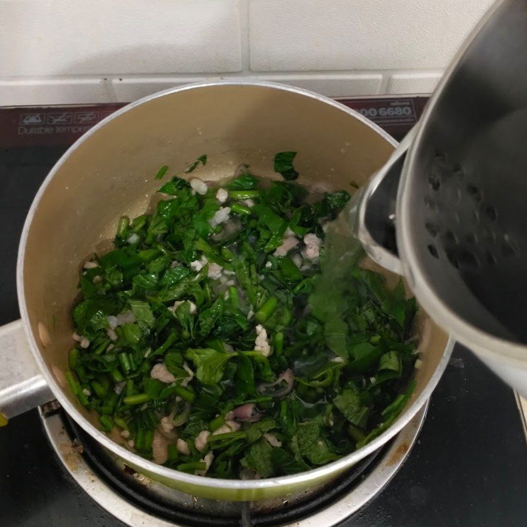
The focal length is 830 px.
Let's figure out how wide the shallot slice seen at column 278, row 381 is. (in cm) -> ~0.9 centimetres
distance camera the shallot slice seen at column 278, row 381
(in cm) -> ~40.5 centimetres
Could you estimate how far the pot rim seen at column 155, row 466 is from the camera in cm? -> ~30.6 centimetres
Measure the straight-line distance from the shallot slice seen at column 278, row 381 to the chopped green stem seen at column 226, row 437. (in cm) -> ~4.2 centimetres
